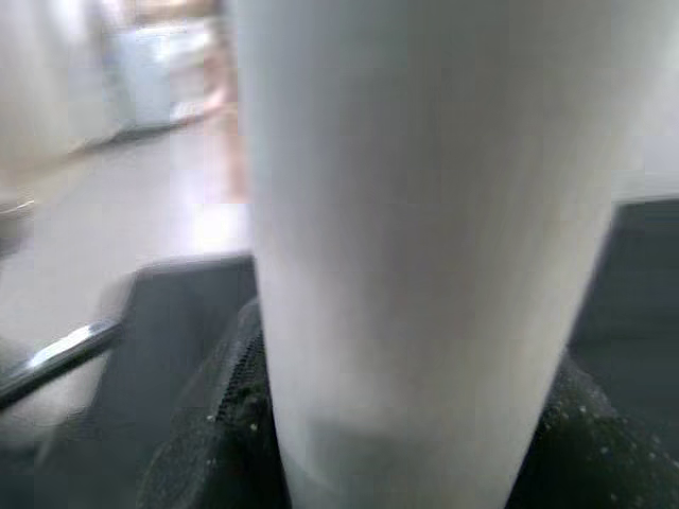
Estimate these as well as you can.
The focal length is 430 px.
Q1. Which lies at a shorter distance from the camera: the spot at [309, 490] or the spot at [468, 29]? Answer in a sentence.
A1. Of the spot at [309, 490] and the spot at [468, 29], the camera is closer to the spot at [468, 29].

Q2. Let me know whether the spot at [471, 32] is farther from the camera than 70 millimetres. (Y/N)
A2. N

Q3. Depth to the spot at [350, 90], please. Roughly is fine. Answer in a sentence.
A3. Looking through the camera, the spot at [350, 90] is about 43 millimetres away.

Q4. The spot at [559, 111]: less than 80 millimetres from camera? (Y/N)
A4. Y

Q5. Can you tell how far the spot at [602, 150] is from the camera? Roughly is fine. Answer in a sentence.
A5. The spot at [602, 150] lies at roughly 45 millimetres from the camera.

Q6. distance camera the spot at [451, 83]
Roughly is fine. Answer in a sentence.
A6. Seen from the camera, the spot at [451, 83] lies at a depth of 41 millimetres.

